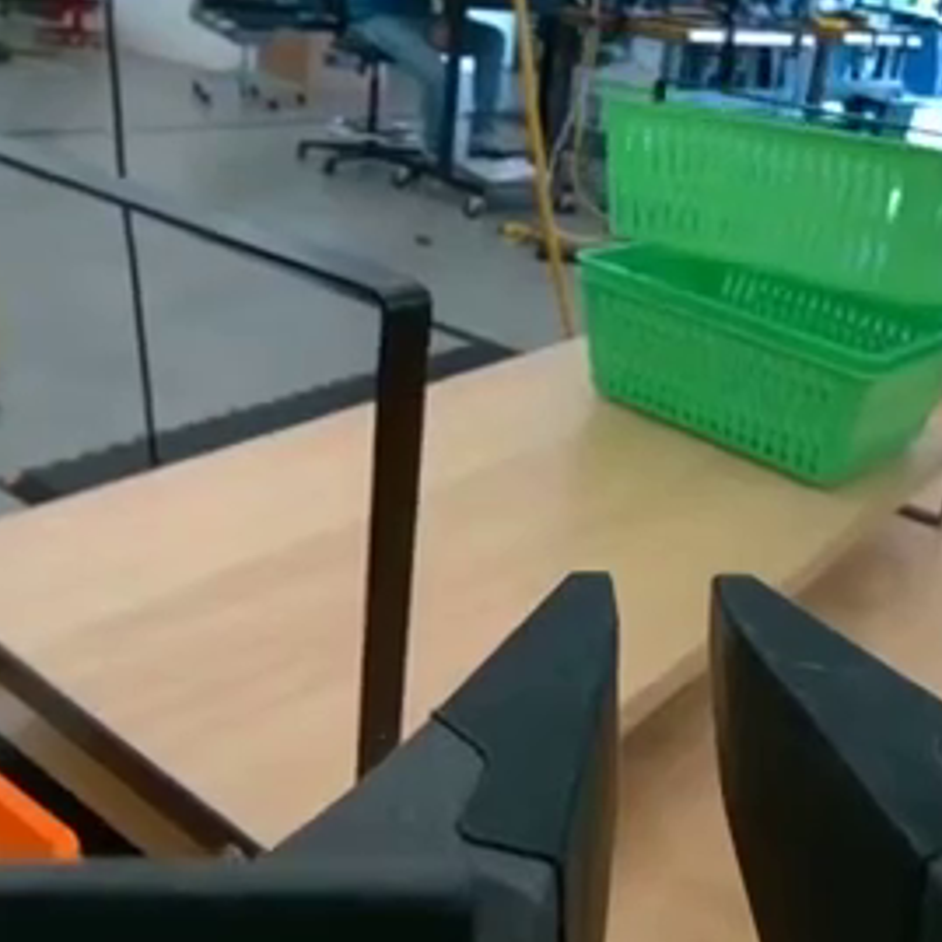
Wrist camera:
the green basket near (782, 365) maximum length ... 15.8 centimetres
